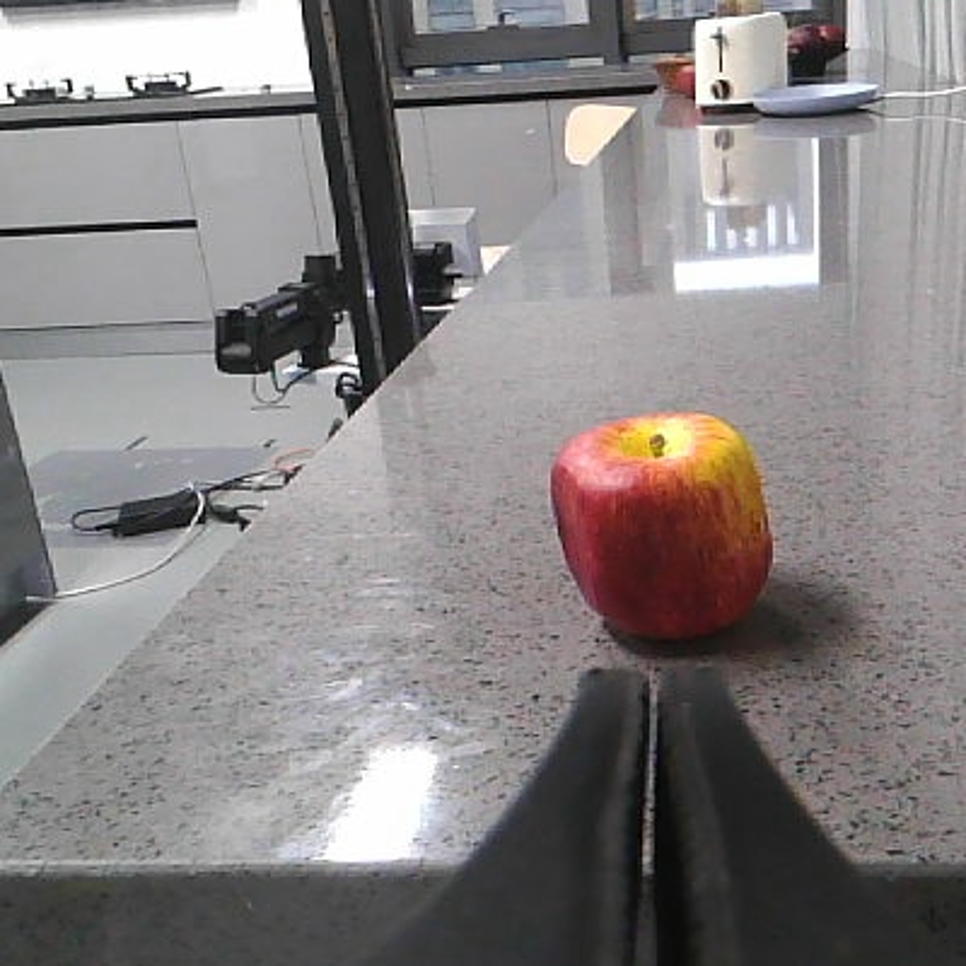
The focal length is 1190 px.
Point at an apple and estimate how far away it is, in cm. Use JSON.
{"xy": [662, 527], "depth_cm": 35.7}
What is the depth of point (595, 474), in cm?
36.5
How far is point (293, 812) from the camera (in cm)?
31.5
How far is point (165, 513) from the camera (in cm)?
274.3
